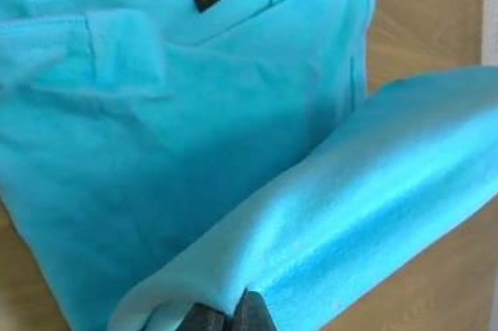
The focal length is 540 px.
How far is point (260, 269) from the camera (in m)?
0.14
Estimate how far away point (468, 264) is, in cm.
67.5
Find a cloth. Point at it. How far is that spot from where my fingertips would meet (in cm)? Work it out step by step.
Where the fingertips would meet: at (233, 298), depth ≈ 14.9 cm
Cloth: at (438, 142), depth ≈ 19.6 cm
Forward = object depth - fingertip depth = 19.6 - 14.9 = 4.7 cm
Right of the fingertips ≈ 7.3 cm
Down from the fingertips ≈ -5.2 cm
Total distance = √(forward² + right² + down²) = √(4.7² + 7.3² + (-5.2)²) = 10.1 cm
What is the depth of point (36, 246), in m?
0.22
